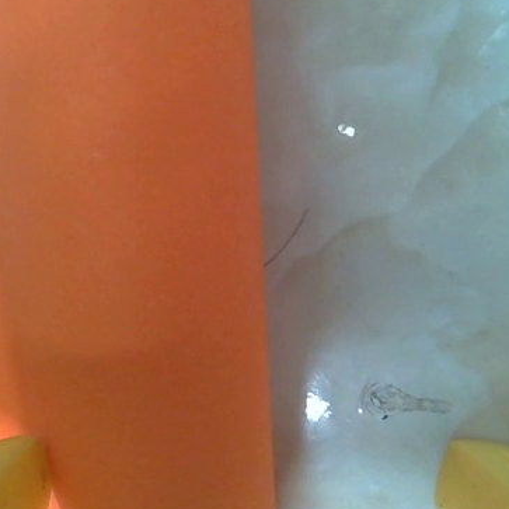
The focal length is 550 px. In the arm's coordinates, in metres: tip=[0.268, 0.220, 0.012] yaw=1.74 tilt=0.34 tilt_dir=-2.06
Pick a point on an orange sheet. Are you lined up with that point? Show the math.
Orange sheet: at (44, 66)
Going straight down, the gripper lands at: (256, 447)
Offset right in the image ≈ -0.033 m
Offset up in the image ≈ 0.064 m
Image right, in the arm's axes = (cos(yaw), sin(yaw)) = (cos(1.74), sin(1.74)) = (-0.168, 0.986)
Image up, in the arm's axes = (-sin(yaw), cos(yaw)) = (-0.986, -0.168)
Move = offset right × image right + offset up × image up = -0.033 × (-0.168, 0.986) + 0.064 × (-0.986, -0.168) = (-0.058, -0.043) m
Goal = tip + move = (0.268, 0.220) + (-0.058, -0.043) = (0.210, 0.177) m
Distance to move = √((-0.058)² + (-0.043)²) = 0.072 m
Lined up (within 0.02 m)? 0.072 ≥ 0.02, so no
